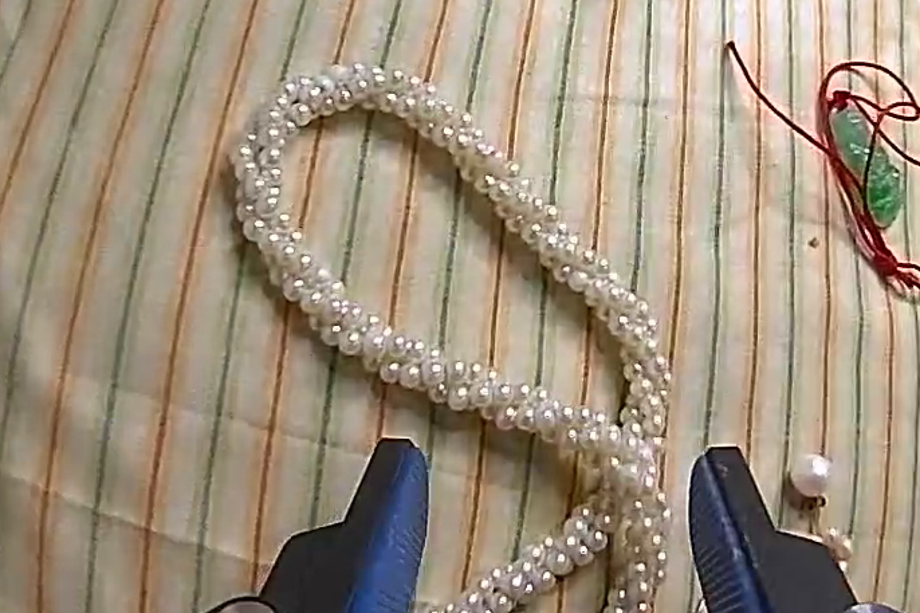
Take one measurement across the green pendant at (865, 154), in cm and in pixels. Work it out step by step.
True size ≈ 3.1 cm
Edge pixels: (843, 105), (896, 220)
Size in pixels = √((896 − 843)² + (220 − 105)²) = 127 px
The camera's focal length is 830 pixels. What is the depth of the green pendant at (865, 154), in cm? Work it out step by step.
Distance from the camera = focal length × true size / size in pixels = 830 × 3.1 / 127 = 20.3 cm
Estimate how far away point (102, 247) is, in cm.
12.8
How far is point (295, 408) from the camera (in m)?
0.134
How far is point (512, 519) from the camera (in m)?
0.143
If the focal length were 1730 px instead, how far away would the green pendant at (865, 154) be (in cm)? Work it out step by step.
Distance from the camera = focal length × true size / size in pixels = 1730 × 3.1 / 127 = 42.2 cm
